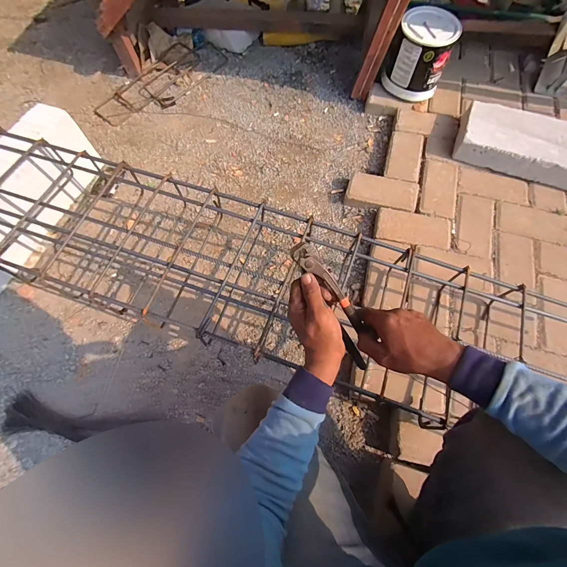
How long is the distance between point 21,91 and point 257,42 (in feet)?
3.19

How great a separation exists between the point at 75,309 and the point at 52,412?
10.36 inches

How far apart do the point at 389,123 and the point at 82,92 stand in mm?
1184

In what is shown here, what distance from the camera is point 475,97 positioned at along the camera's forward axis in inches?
39.87

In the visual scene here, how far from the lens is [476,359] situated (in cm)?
31.9

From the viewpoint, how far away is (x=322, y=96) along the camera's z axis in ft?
3.59

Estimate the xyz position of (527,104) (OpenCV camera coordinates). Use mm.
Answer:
(871, -641, 1035)

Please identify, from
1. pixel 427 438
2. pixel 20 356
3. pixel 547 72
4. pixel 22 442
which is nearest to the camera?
pixel 427 438

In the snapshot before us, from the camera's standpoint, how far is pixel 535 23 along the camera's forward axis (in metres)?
1.04

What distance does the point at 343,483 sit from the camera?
1.503 feet

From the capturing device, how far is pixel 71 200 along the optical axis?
927mm

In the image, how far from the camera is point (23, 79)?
1.18 m

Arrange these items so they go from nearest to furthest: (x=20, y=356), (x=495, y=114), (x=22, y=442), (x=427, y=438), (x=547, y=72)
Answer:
(x=427, y=438), (x=22, y=442), (x=20, y=356), (x=495, y=114), (x=547, y=72)

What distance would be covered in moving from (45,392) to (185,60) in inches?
49.88

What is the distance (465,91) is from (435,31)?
10.93 inches

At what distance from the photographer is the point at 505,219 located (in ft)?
2.77

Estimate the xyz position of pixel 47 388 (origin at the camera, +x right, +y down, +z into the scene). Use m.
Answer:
(-0.587, 0.261, 0.719)

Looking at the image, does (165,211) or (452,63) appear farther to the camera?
(452,63)

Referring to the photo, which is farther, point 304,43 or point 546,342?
point 304,43

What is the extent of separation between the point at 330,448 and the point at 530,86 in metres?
1.39

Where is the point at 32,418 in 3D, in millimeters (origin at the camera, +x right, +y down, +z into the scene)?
(-598, 320, 690)

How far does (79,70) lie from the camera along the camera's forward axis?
118.4 centimetres

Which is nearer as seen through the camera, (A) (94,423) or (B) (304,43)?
(A) (94,423)
